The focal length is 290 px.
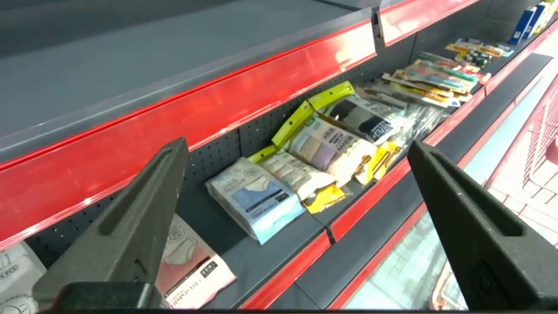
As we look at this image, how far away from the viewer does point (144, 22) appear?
30.6 centimetres

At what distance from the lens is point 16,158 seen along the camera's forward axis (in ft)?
0.518

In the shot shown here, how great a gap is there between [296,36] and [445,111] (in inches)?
33.73

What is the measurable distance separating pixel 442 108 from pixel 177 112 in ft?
3.083

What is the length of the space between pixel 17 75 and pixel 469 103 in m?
1.138

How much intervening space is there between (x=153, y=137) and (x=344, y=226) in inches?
20.92

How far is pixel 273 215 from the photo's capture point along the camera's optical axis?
1.922 ft

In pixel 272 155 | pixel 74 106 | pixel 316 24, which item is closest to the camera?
pixel 74 106

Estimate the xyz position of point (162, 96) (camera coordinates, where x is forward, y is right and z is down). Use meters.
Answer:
(0.195, -0.079, -0.045)

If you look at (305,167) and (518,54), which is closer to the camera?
(305,167)

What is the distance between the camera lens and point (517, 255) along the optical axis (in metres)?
0.074

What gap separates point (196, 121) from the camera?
0.211 meters

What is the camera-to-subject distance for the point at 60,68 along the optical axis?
22.5cm

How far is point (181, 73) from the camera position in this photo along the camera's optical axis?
0.664ft

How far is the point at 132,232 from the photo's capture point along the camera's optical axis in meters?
0.082

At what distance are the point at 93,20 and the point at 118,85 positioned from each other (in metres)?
0.178

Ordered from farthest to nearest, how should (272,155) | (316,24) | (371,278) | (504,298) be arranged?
1. (371,278)
2. (272,155)
3. (316,24)
4. (504,298)

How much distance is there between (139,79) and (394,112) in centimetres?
68.7

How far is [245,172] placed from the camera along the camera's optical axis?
2.264 feet

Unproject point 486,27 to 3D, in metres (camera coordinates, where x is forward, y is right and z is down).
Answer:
(1.425, 1.041, -0.677)

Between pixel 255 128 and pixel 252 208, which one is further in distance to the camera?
pixel 255 128

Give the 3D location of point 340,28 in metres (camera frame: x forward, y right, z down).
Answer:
(0.284, 0.061, -0.133)
